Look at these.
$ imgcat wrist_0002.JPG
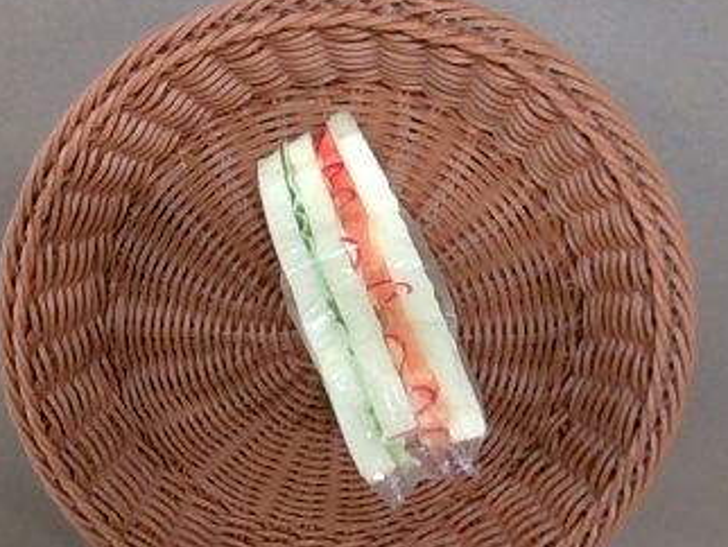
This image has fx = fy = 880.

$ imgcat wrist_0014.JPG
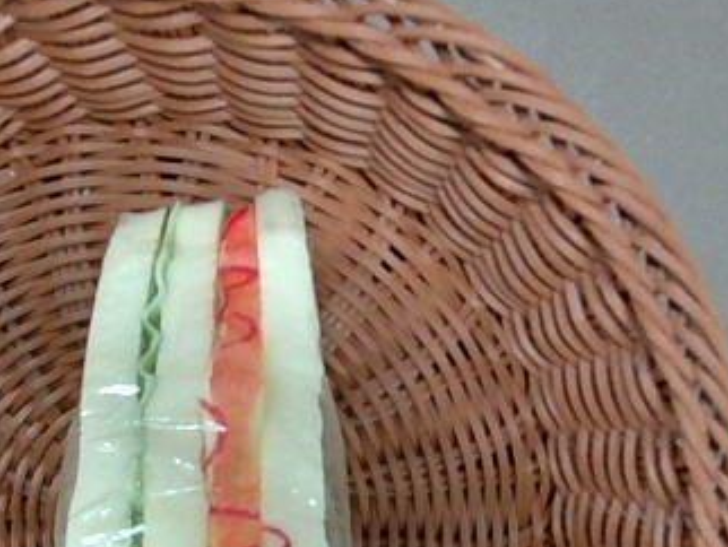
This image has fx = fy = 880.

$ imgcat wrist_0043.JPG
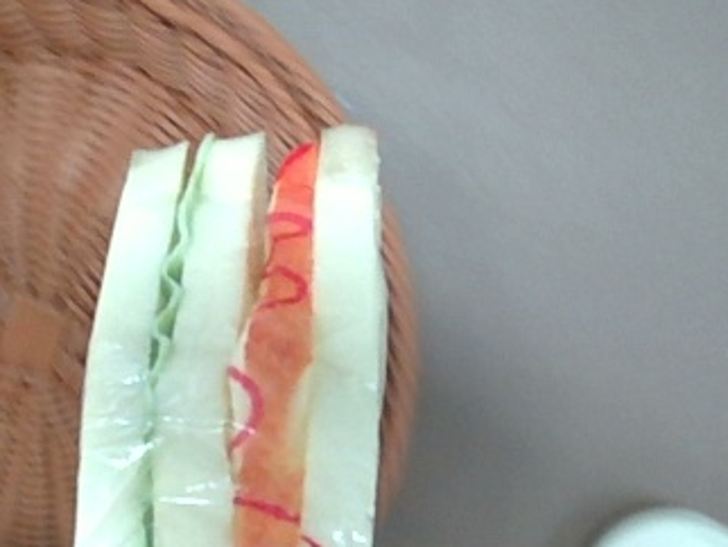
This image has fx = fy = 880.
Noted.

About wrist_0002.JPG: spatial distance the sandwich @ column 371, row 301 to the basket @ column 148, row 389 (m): 0.151
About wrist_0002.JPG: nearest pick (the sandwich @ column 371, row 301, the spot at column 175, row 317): sandwich @ column 371, row 301
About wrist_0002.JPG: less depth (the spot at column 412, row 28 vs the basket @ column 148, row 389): spot at column 412, row 28
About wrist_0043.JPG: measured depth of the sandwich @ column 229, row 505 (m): 0.133
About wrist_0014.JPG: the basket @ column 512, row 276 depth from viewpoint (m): 0.223
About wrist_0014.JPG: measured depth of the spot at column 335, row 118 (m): 0.216
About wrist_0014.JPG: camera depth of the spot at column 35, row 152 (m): 0.231
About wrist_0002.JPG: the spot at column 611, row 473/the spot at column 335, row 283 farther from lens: spot at column 611, row 473
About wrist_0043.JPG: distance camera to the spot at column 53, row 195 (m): 0.337
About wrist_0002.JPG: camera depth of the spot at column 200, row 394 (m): 0.415
